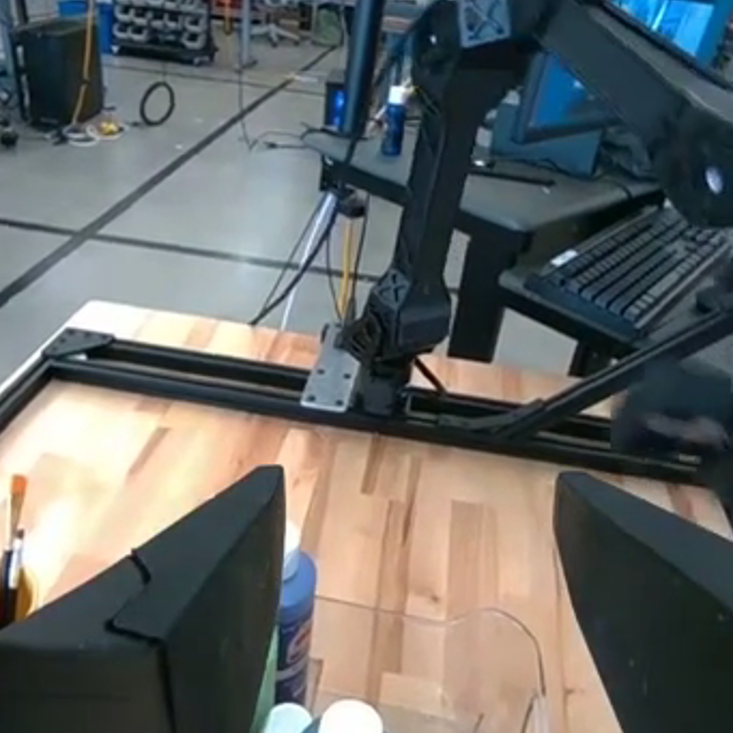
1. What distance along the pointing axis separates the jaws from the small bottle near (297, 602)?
221 mm.
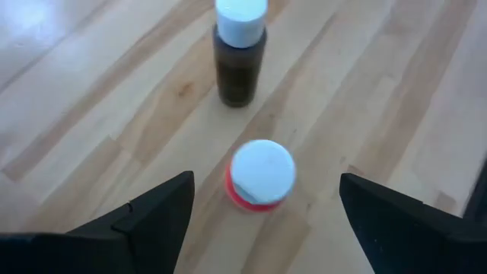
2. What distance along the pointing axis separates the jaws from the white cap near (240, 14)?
42 mm.
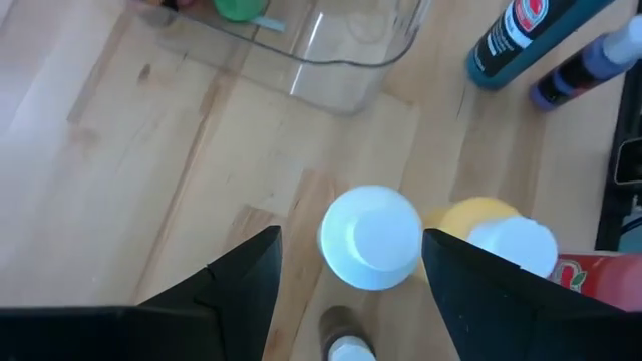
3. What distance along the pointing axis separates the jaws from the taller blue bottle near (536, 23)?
155 mm.
